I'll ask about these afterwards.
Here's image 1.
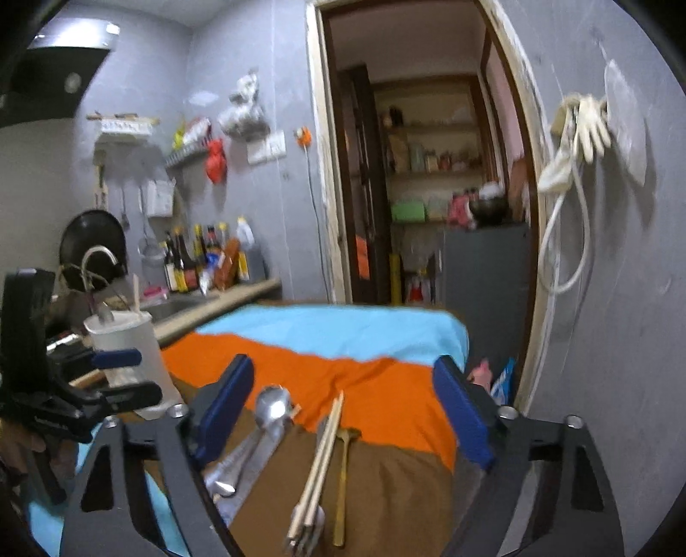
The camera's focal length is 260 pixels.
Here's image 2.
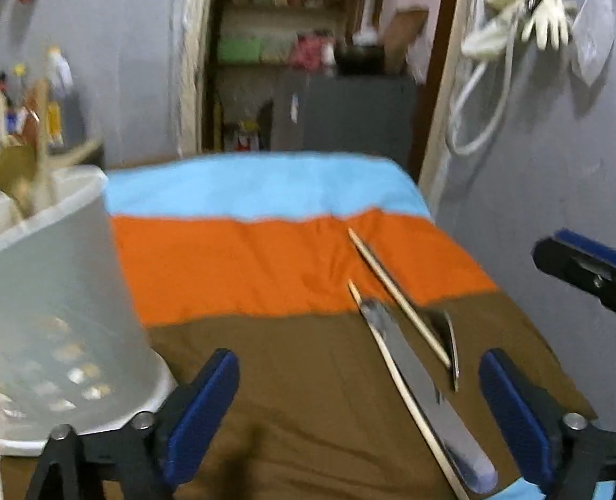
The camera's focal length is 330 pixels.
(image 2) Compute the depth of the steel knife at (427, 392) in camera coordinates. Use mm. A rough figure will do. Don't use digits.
One hundred seventy-eight millimetres.
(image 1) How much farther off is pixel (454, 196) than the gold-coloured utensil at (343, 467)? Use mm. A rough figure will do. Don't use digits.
One thousand five hundred sixty-nine millimetres.
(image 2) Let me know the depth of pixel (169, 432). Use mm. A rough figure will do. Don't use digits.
Sixty-eight millimetres.
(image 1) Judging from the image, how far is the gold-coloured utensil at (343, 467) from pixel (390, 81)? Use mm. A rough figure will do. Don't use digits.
Two thousand three hundred forty-three millimetres.
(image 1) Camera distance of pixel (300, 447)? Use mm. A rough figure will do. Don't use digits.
Two hundred twenty millimetres.
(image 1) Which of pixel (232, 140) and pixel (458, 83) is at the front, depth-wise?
Pixel (232, 140).
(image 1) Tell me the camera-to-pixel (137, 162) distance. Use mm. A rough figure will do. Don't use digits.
Seven hundred ninety-eight millimetres.
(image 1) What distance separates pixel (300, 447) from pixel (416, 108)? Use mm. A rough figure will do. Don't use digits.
Two thousand three hundred eighteen millimetres.
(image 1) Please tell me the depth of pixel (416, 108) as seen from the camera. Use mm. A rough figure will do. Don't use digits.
One thousand seven hundred forty-four millimetres.
